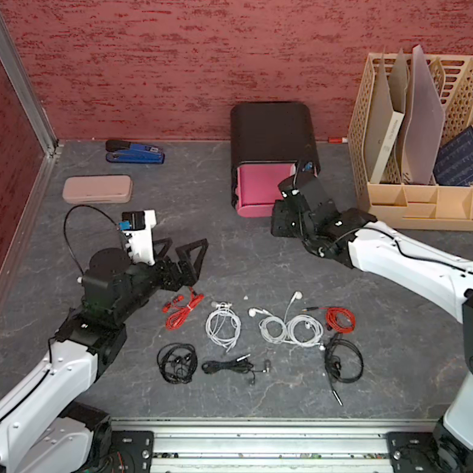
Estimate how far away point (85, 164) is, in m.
1.19
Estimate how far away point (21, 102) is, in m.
1.12
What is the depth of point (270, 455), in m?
0.77
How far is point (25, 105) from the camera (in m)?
1.13
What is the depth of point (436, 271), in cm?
52.6
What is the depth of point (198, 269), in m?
0.75
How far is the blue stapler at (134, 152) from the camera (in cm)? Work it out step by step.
Edges: (105, 152), (163, 152)
Real size: about 15.6 cm
Apparent size = 163 - 105 = 58 px
Focal length: about 440 px
Depth = focal length * real size / apparent size = 440 * 15.6 / 58 = 118.3 cm
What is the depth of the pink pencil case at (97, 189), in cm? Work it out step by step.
Edges: (62, 189), (132, 189)
Real size: about 17.6 cm
Apparent size = 132 - 62 = 70 px
Depth = focal length * real size / apparent size = 440 * 17.6 / 70 = 110.6 cm
